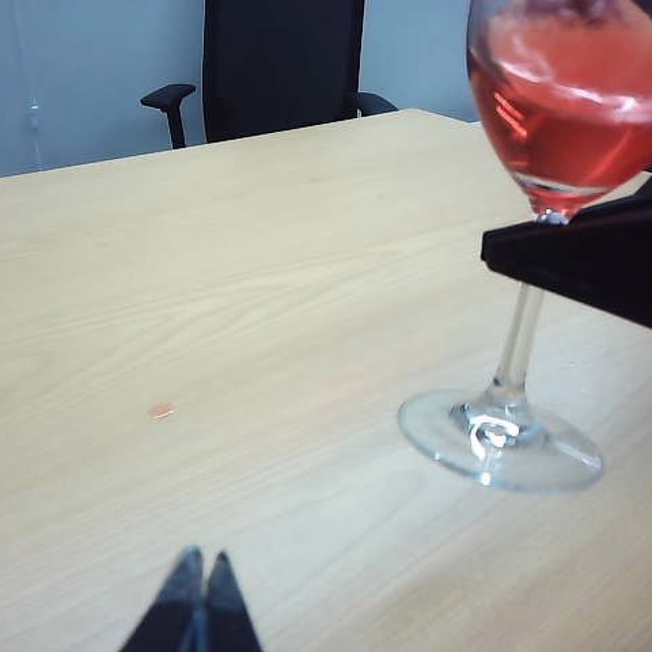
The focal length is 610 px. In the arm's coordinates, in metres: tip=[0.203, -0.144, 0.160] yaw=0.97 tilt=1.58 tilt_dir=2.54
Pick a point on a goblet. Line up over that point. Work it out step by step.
Goblet: at (573, 120)
Going straight down, the gripper lands: below the image
Offset right in the image ≈ 0.093 m
Offset up in the image ≈ 0.110 m
Image right, in the arm's axes = (cos(yaw), sin(yaw)) = (cos(0.97), sin(0.97)) = (0.565, 0.825)
Image up, in the arm's axes = (-sin(yaw), cos(yaw)) = (-0.825, 0.565)
Move = offset right * image right + offset up * image up = 0.093 * (0.565, 0.825) + 0.110 * (-0.825, 0.565) = (-0.038, 0.139) m
New position = tip + move = (0.203, -0.144) + (-0.038, 0.139) = (0.165, -0.005) m
Distance to move = sqrt((-0.038)^2 + 0.139^2) = 0.144 m
Lined up to begin with (within 0.02 m)? 0.144 >= 0.02, so no
